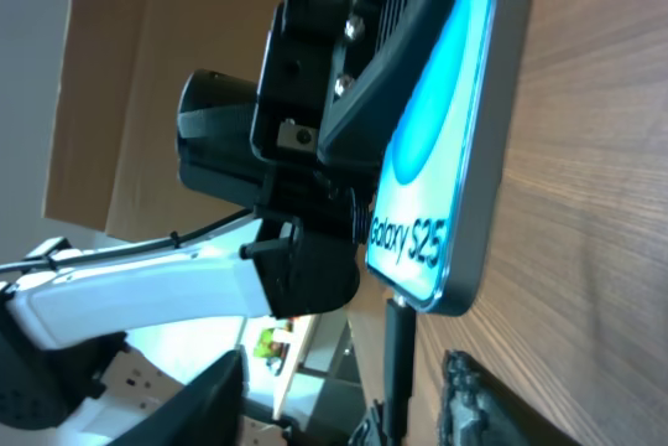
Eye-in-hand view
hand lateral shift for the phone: right: 0.019 m
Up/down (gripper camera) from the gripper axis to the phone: up
